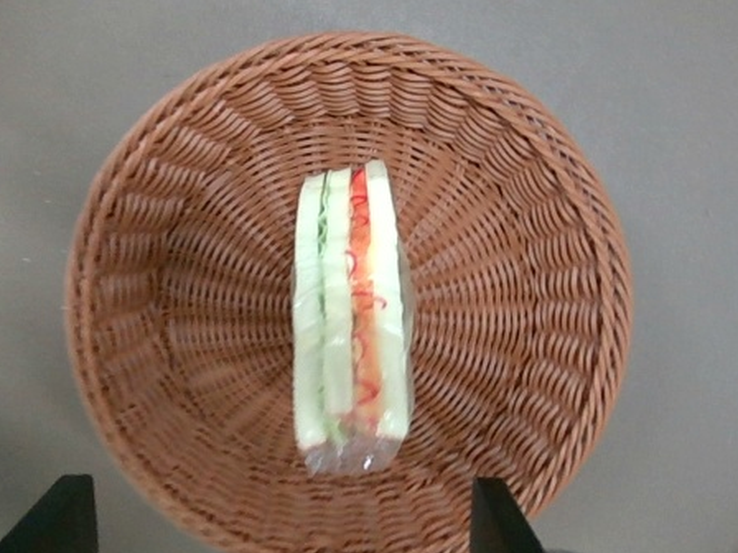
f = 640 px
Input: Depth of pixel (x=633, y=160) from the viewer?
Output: 37.3 cm
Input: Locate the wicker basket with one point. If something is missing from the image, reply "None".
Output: (x=158, y=191)
